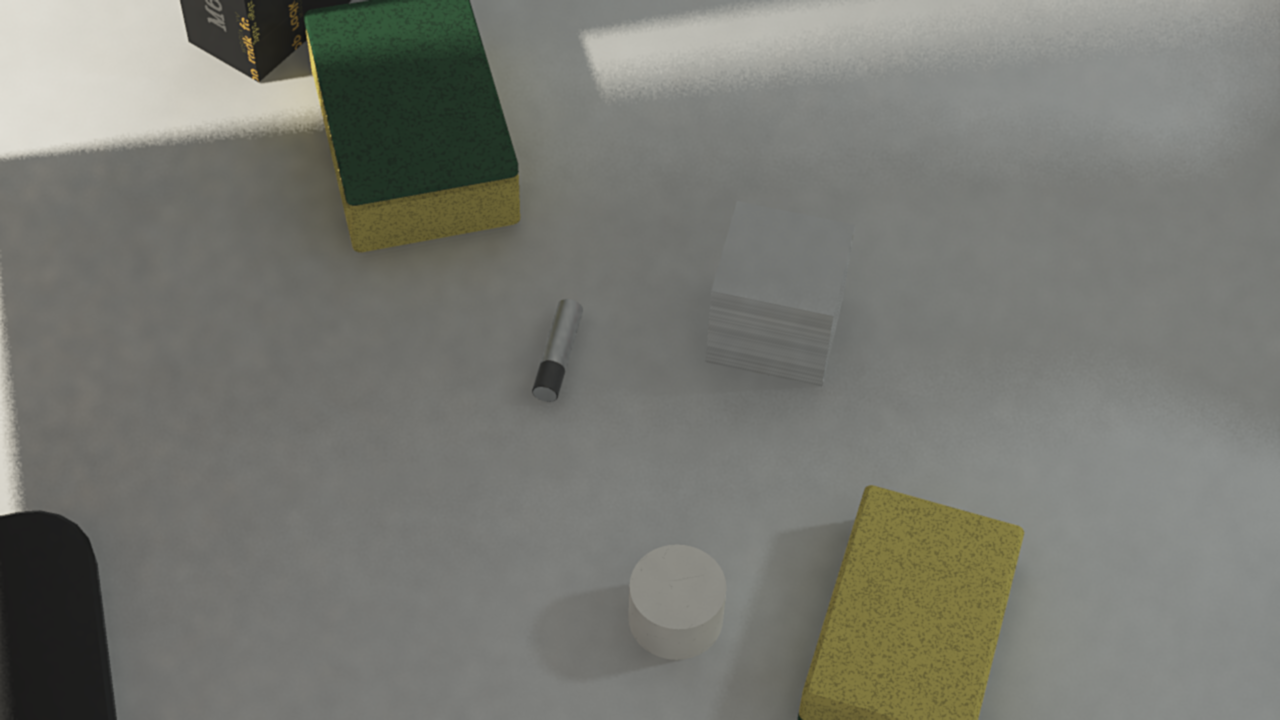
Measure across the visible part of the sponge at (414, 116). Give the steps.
Actual size: about 7.2 cm
Edges: (327, 136), (498, 97)
Size in pixels = sqrt((498 - 327)^2 + (136 - 97)^2) = 175 px
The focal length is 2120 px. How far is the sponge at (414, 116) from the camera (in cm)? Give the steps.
Depth = focal length * actual size / size in pixels = 2120 * 7.2 / 175 = 87.2 cm
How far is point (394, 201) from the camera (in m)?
0.846
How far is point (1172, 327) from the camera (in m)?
0.855
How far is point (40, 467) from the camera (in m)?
0.803
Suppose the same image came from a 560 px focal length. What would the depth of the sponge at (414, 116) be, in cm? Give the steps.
Depth = focal length * actual size / size in pixels = 560 * 7.2 / 175 = 23.0 cm
